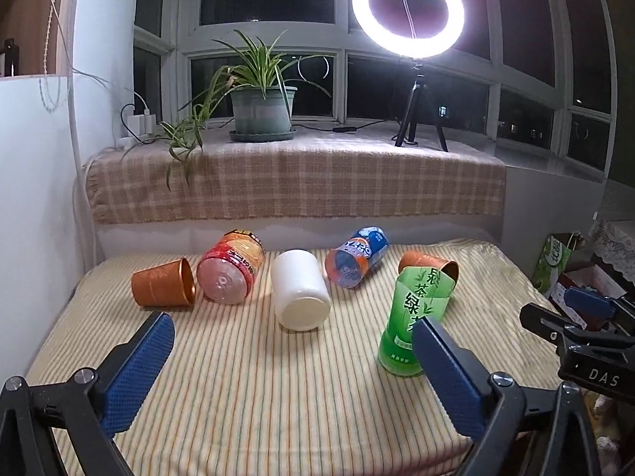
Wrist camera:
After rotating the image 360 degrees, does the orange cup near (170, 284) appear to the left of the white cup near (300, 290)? yes
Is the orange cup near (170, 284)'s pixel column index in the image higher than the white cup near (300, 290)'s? no
